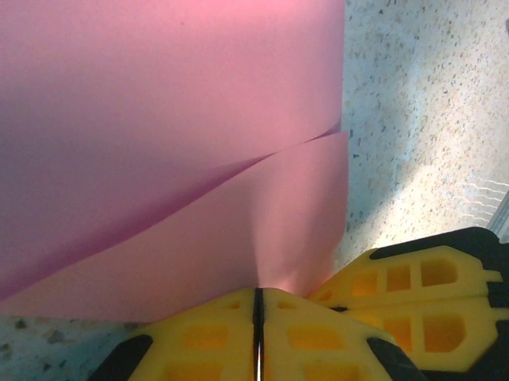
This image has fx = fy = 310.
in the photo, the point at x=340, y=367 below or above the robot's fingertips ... below
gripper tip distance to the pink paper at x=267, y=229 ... 23 millimeters
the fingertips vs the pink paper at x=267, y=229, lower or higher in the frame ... lower
